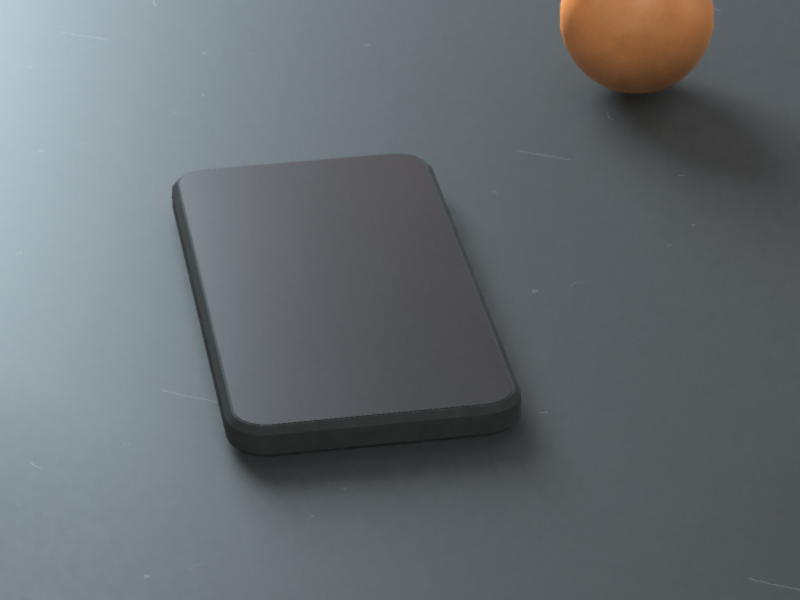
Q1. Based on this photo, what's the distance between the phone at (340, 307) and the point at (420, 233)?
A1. The distance is about 4.4 cm.

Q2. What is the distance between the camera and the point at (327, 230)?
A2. Approximately 87.4 cm.

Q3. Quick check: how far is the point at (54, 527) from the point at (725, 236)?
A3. Estimated: 21.2 cm.

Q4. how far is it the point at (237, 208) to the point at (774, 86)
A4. Straight line: 17.2 cm.

